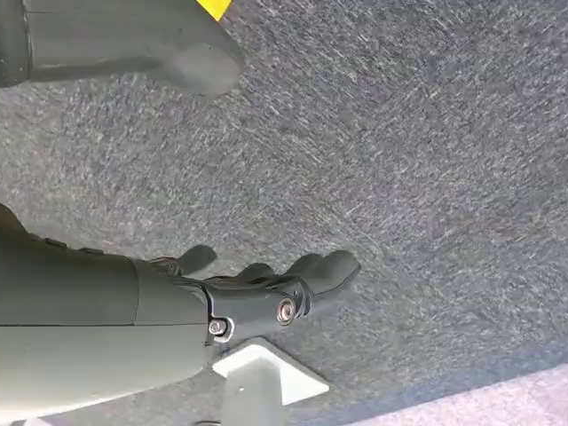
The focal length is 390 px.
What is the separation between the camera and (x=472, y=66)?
59.2 centimetres

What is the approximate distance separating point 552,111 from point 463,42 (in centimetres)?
17.9

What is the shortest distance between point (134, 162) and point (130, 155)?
1.7 cm

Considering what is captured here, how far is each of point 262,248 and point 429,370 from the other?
0.562 m

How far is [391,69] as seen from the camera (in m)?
0.613

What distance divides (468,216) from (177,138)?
0.577 meters

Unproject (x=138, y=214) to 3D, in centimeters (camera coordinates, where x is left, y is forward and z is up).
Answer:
(34.8, 89.4, -0.3)

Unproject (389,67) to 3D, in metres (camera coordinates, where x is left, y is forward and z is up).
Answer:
(-0.162, 0.611, 0.227)

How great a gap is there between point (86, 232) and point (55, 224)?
0.091m

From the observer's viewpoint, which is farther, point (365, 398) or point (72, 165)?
point (365, 398)

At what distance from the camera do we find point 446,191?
0.723 metres

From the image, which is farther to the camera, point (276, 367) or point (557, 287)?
point (276, 367)

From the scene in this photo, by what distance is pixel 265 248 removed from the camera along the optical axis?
89.0 cm

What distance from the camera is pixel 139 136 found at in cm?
76.5

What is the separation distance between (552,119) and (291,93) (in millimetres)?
405

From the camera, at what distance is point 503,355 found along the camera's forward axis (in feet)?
3.123

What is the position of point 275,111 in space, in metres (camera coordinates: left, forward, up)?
(0.016, 0.685, 0.181)

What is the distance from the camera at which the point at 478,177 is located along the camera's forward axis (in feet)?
2.287

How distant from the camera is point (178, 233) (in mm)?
912

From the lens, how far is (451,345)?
96.5 centimetres

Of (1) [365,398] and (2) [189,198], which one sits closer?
(2) [189,198]
